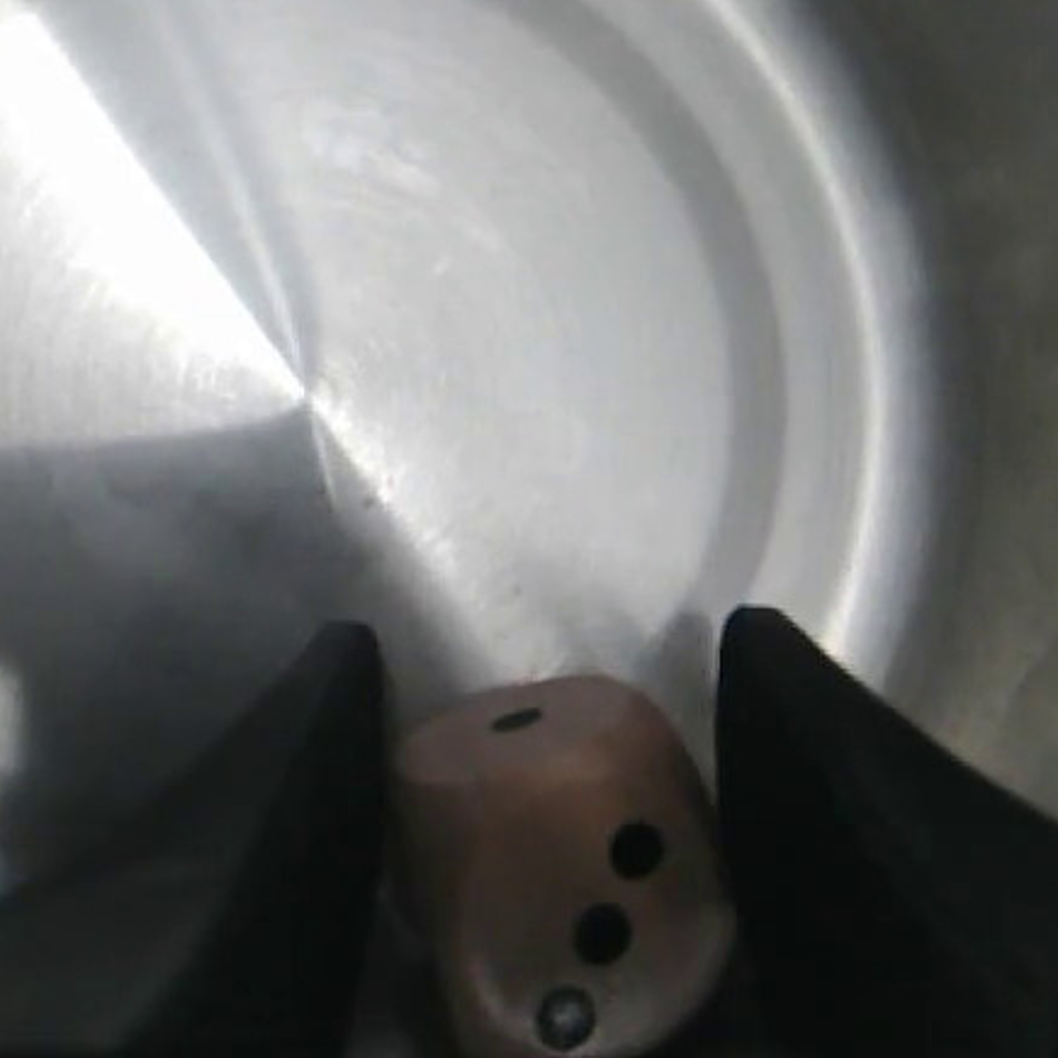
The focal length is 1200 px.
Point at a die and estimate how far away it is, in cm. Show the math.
Pixel: (565, 867)
Edge pixels: (417, 907), (713, 839)
Span in pixels = sqrt((713 - 417)**2 + (907 - 839)**2) = 304 px
True span ~ 2.7 cm
Depth = focal length * true span / span in pixels = 1200 * 2.7 / 304 = 10.7 cm
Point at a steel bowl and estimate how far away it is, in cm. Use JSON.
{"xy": [942, 378], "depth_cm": 14.1}
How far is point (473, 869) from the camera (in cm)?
10.4
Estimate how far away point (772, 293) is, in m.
0.15
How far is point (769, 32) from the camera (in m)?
0.14
